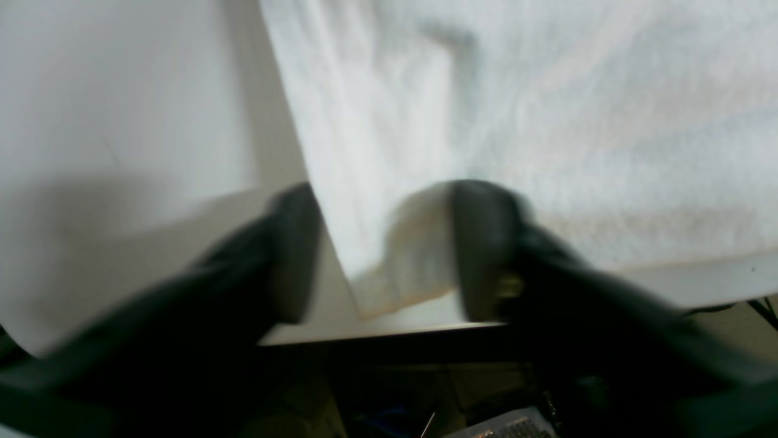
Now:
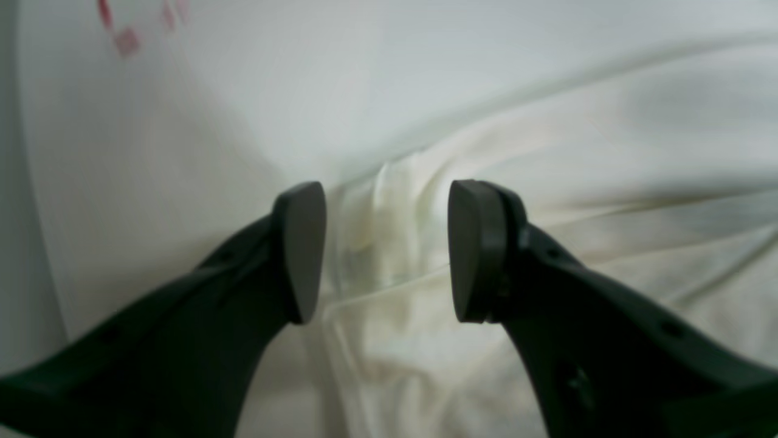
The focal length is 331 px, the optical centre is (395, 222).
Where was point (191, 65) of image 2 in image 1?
out of view
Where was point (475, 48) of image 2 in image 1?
out of view
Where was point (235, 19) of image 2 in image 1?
out of view
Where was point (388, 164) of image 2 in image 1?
out of view
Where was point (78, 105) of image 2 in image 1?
out of view
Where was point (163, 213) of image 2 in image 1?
out of view
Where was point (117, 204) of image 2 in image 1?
out of view
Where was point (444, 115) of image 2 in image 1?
out of view
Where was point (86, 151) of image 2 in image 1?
out of view
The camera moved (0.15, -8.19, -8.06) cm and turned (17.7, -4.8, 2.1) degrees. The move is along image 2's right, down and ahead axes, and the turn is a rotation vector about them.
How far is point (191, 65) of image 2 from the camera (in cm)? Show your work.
Match in image 1: out of view, so can't triangulate
Depth by eye ≈ 24.5 cm
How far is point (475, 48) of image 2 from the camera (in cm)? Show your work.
Match in image 1: out of view, so can't triangulate
Depth by eye ≈ 18.3 cm
